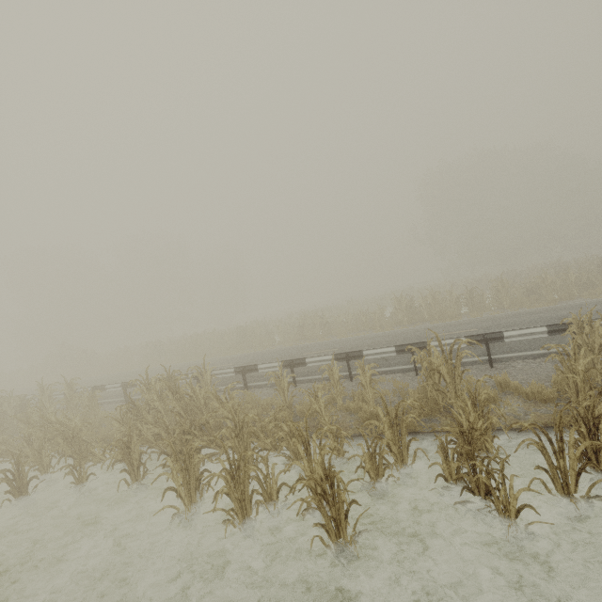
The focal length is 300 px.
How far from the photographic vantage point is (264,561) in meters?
4.67

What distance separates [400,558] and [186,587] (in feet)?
10.4

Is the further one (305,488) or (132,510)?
(132,510)

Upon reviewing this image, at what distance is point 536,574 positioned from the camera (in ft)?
12.0

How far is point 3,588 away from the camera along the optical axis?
17.2 feet

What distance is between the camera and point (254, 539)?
4.90 metres

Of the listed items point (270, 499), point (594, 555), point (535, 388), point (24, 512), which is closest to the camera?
point (594, 555)

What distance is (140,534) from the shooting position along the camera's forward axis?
5867 millimetres

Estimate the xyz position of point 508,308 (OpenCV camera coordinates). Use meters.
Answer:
(11.47, 0.44, 16.64)

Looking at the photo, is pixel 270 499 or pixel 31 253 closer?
pixel 270 499

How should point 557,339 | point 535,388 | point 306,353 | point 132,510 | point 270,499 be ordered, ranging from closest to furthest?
1. point 270,499
2. point 535,388
3. point 132,510
4. point 557,339
5. point 306,353

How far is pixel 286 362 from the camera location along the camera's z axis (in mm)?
10836

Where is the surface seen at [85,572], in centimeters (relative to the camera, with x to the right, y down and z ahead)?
(-374, 470, 521)

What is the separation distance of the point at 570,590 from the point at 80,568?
24.1ft

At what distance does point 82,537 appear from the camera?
6156 mm

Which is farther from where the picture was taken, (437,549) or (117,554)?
(117,554)
